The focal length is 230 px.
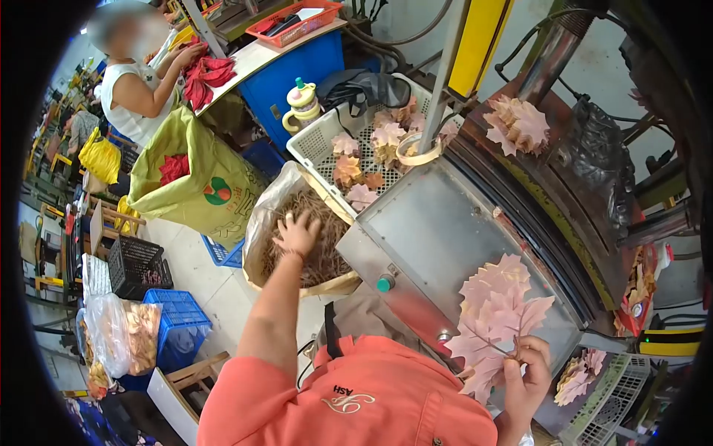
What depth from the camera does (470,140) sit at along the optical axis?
0.34 metres

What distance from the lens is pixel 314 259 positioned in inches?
21.24

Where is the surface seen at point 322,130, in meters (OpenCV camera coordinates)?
(-0.151, -0.314, 0.676)

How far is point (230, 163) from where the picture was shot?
67.9 centimetres

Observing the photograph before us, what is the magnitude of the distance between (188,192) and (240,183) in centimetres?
22.6

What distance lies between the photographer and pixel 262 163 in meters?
1.15

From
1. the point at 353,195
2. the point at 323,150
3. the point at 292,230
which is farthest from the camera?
the point at 323,150

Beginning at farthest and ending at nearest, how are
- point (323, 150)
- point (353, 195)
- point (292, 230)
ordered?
point (323, 150)
point (353, 195)
point (292, 230)

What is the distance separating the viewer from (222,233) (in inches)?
30.74

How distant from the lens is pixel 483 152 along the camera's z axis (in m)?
0.34

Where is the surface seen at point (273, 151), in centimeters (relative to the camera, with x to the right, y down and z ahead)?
(-46.3, -37.0, 98.8)

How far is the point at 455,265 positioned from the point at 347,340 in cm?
23.6

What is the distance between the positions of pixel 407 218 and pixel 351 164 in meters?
0.38

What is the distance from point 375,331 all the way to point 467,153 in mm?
361

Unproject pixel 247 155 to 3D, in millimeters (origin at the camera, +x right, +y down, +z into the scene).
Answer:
(-703, -422, 1137)

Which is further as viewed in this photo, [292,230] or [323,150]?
[323,150]

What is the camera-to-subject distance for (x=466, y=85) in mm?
197

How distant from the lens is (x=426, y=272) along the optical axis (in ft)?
1.19

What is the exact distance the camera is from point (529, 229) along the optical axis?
12.65 inches

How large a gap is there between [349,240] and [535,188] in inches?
12.91

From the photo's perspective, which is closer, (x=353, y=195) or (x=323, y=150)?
(x=353, y=195)

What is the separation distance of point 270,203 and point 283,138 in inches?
16.74
